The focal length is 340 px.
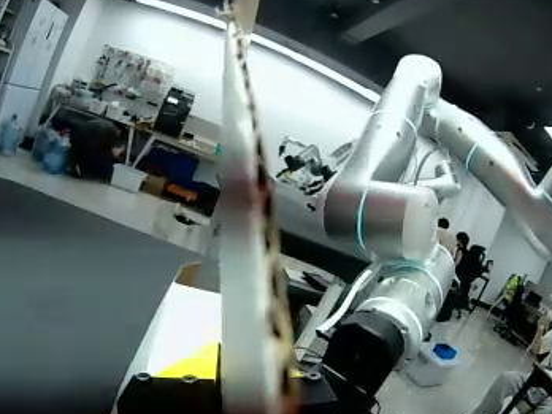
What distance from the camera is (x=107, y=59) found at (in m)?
4.183

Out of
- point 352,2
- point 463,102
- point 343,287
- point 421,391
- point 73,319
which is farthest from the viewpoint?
point 463,102

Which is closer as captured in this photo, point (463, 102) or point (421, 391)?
point (421, 391)

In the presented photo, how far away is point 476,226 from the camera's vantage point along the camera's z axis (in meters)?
5.375

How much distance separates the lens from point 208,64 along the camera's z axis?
14.743 ft

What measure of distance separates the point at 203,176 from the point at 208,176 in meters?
0.066

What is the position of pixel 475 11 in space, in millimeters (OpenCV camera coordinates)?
(2103, -1978, 2544)

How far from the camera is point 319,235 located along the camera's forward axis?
1.563 m

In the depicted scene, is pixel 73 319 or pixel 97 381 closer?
pixel 97 381

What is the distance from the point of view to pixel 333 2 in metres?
3.782

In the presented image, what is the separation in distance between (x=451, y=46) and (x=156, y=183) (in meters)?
4.183

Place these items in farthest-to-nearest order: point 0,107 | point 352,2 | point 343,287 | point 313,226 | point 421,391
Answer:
point 352,2 > point 0,107 > point 421,391 > point 313,226 > point 343,287

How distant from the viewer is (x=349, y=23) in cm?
383.6

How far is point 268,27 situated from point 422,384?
4472 mm

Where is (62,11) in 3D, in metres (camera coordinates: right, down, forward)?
(-2.605, -2.584, 3.110)

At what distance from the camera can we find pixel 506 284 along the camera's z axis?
553.3cm

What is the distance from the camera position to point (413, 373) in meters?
2.149

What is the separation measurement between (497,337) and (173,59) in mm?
6990

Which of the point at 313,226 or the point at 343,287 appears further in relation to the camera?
the point at 313,226

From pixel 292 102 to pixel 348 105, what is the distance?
0.897 m

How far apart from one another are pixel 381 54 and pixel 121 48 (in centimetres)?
386.7

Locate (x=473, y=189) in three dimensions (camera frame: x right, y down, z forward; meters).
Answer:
(3.570, -0.347, 5.277)

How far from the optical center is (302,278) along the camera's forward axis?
90.20 inches
